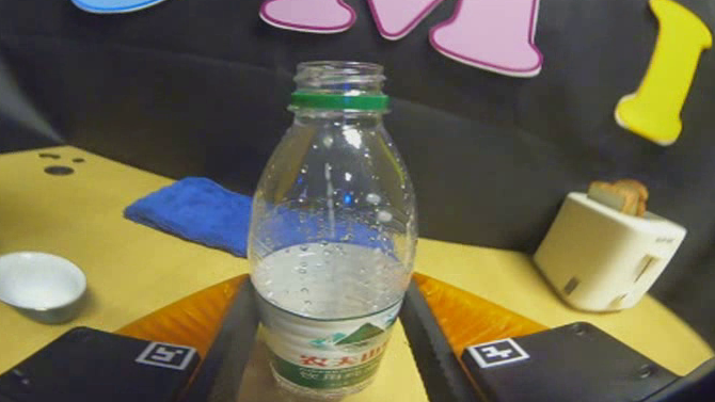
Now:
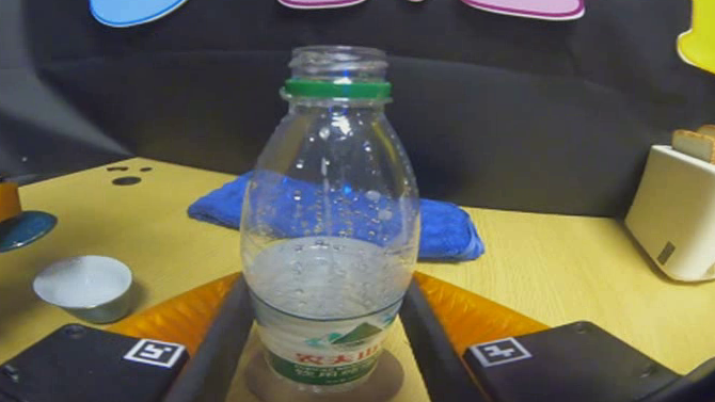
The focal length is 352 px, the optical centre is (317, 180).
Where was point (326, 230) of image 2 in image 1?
moved
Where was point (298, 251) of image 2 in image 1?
moved
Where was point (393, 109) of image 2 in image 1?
hidden
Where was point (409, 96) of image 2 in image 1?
hidden
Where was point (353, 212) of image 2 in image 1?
moved
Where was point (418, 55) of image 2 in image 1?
hidden
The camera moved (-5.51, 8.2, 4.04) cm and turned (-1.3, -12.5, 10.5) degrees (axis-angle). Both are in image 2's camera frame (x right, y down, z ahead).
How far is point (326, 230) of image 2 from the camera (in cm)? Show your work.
In image 1: it moved, so can't triangulate
Depth by eye ≈ 11.0 cm
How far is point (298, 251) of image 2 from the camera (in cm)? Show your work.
In image 1: it moved, so can't triangulate
Depth by eye ≈ 11.2 cm
